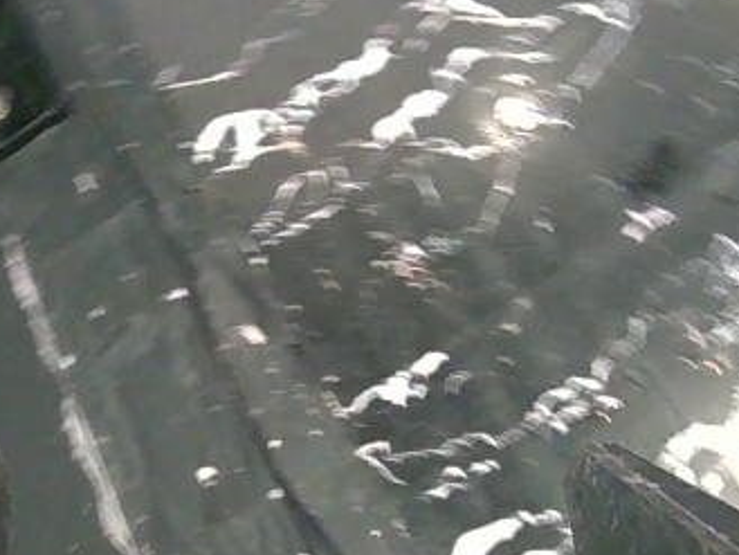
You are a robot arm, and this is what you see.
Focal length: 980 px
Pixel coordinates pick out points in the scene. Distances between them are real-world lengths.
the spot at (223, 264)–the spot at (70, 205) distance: 8 cm
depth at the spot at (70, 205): 43 cm
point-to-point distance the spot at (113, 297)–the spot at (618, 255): 21 cm
